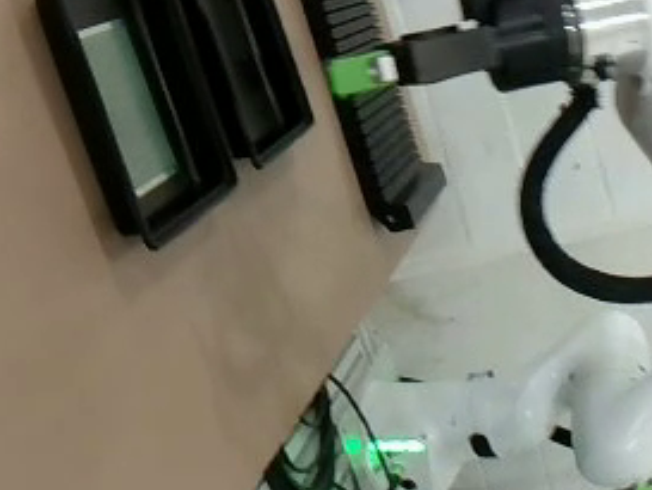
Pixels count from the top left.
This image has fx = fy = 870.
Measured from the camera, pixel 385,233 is 39.5 inches away.
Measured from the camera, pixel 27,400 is 17.8 inches away.
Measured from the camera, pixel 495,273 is 87.3 inches away.
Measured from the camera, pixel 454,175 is 86.8 inches away.
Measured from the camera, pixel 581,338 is 43.7 inches away.
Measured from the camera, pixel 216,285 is 25.7 inches away.
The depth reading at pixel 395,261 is 39.6 inches.
